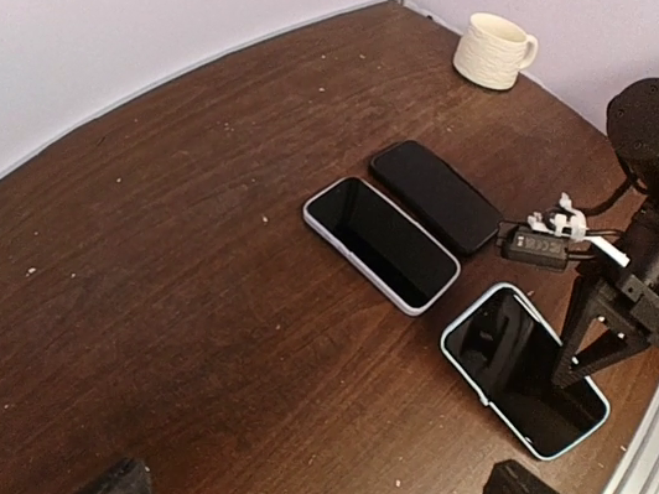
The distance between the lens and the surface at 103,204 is 40 centimetres.
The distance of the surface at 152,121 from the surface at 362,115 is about 26 centimetres.
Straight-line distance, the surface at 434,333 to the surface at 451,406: 7 centimetres.
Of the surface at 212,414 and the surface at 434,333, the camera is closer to the surface at 212,414.
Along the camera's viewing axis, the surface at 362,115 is 50 centimetres out.
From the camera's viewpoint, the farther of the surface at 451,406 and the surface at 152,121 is the surface at 152,121.
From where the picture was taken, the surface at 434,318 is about 36 centimetres away.
